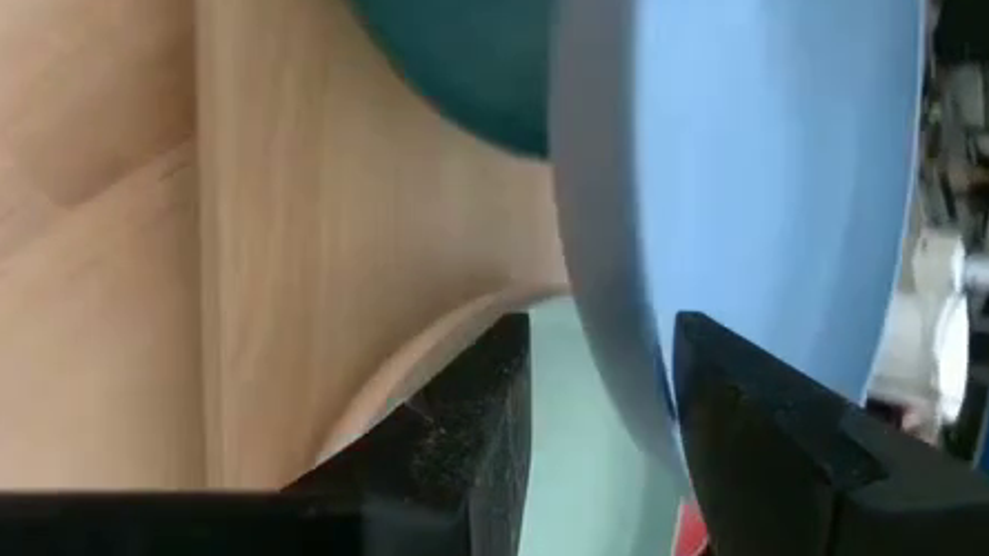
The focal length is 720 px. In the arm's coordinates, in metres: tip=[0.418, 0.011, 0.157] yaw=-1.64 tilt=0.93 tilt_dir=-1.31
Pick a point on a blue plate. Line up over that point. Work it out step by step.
Blue plate: at (736, 67)
Going straight down, the gripper lands at: (611, 336)
Gap right in the picture ≈ 0.100 m
Gap up in the picture ≈ 0.050 m
Picture right, in the arm's axes = (cos(yaw), sin(yaw)) = (cos(-1.64), sin(-1.64)) = (-0.069, -0.998)
Picture up, in the arm's axes = (-sin(yaw), cos(yaw)) = (0.998, -0.069)
Move = gap right × picture right + gap up × picture up = 0.100 × (-0.069, -0.998) + 0.050 × (0.998, -0.069) = (0.043, -0.103) m
Goal = tip + move = (0.418, 0.011) + (0.043, -0.103) = (0.461, -0.092) m
Length of the move = √(0.043² + (-0.103)²) = 0.112 m
Lined up before moving (within 0.02 m)? 0.112 ≥ 0.02, so no
